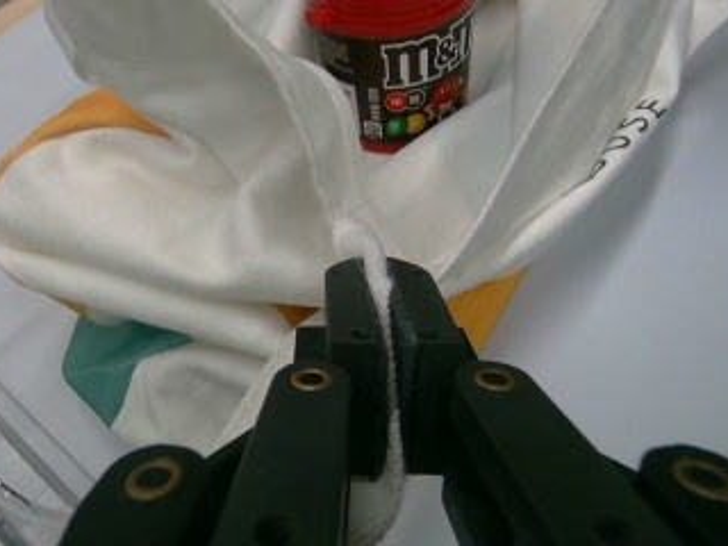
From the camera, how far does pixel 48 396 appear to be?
0.17 meters

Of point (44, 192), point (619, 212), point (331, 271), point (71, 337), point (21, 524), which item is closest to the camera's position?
point (331, 271)

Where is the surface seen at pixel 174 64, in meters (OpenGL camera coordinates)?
(-0.048, 0.052, -0.120)

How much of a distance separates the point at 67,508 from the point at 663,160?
0.25m

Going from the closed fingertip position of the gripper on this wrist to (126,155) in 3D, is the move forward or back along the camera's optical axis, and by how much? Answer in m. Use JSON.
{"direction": "forward", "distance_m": 0.021}

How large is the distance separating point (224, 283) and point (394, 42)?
11.7cm

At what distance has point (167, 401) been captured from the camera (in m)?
0.14

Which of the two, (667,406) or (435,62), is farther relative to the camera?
(435,62)

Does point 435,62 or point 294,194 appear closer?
point 294,194

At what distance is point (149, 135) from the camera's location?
0.14 meters

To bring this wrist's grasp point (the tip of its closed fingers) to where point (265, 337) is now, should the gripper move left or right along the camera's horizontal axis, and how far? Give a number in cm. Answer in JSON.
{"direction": "left", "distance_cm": 2.5}

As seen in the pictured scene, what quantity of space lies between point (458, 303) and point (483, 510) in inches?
4.12

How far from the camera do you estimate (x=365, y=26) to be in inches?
6.89

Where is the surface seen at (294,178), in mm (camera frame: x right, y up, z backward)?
(-18, 24, -126)

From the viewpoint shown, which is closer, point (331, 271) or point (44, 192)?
point (331, 271)

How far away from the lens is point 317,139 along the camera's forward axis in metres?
0.11

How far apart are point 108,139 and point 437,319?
111mm

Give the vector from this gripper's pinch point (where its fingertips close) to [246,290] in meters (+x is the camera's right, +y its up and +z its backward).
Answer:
(-0.028, 0.003, -0.001)

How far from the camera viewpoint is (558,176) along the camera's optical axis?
167 mm

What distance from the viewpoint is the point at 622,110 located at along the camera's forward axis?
177mm

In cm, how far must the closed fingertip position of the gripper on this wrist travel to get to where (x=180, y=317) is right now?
5.4

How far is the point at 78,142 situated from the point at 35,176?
0.01 meters

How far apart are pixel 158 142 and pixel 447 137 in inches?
4.32

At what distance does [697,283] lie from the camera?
0.18 m

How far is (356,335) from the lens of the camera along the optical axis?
3.21 inches

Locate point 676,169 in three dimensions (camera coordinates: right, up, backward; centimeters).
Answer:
(12.3, 4.1, -20.4)

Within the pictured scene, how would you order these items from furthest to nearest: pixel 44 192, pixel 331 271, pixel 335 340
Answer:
1. pixel 44 192
2. pixel 331 271
3. pixel 335 340
